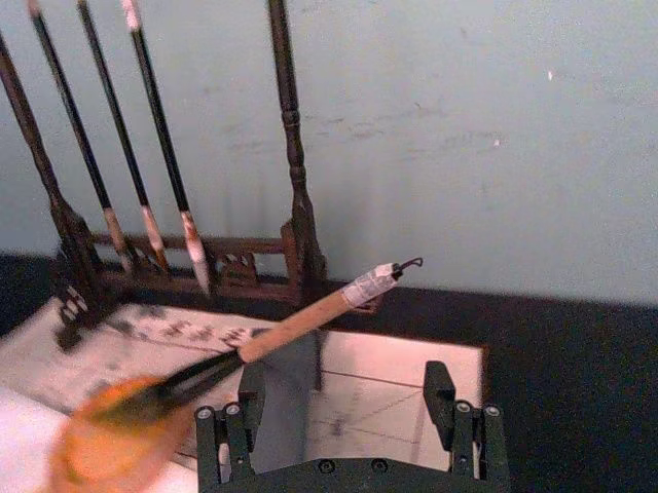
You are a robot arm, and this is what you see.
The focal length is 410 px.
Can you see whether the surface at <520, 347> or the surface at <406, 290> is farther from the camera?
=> the surface at <406, 290>
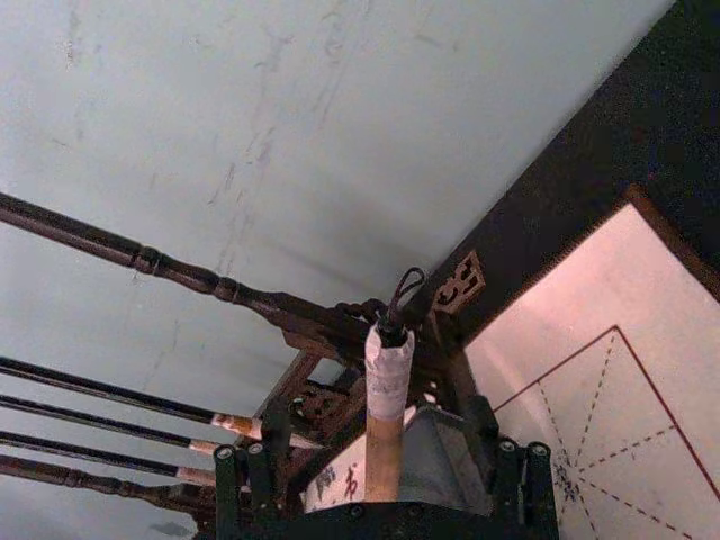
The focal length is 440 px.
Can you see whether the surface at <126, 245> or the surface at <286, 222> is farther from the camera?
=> the surface at <286, 222>
